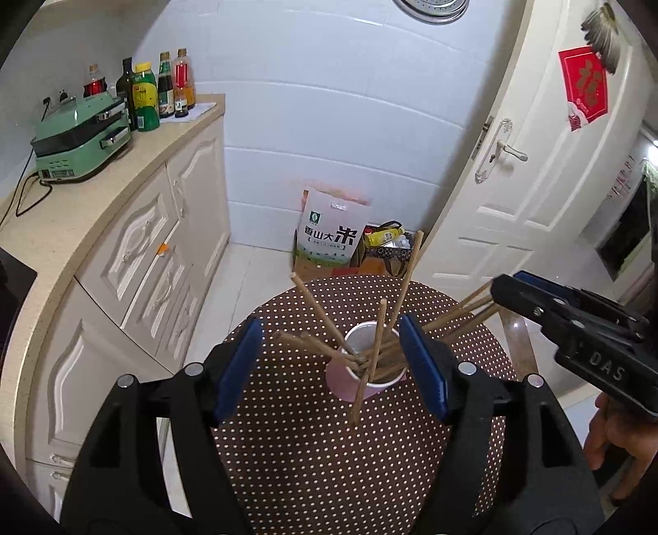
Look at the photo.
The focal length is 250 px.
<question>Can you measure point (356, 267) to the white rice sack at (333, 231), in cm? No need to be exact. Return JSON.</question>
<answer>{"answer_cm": 24}</answer>
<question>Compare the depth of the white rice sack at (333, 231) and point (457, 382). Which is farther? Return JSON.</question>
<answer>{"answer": "white rice sack at (333, 231)"}</answer>
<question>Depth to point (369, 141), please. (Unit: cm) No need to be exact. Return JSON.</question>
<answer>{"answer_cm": 89}</answer>
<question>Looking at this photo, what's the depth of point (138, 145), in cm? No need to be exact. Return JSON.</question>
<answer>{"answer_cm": 51}</answer>
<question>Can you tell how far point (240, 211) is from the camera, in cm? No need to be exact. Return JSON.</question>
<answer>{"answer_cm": 118}</answer>
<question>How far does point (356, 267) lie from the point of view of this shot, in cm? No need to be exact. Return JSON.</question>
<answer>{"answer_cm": 117}</answer>
